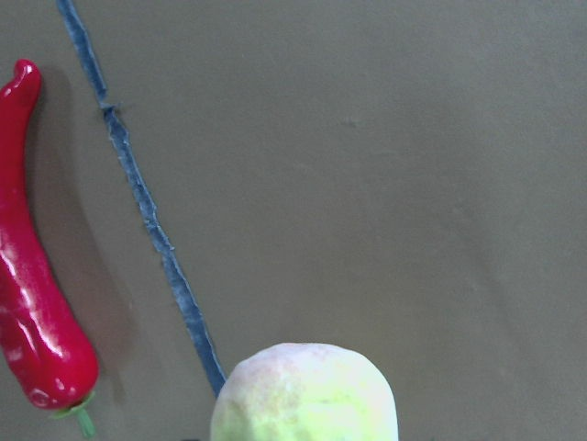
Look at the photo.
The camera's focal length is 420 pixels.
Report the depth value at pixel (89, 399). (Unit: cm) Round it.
Its depth is about 21 cm.
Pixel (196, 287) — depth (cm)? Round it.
Close to 21 cm.
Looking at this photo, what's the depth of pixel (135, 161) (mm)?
It's about 214 mm away.
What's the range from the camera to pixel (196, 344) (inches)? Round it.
It's 8 in away.
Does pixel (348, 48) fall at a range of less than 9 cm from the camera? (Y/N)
N
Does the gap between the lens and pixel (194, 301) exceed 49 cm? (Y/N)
N
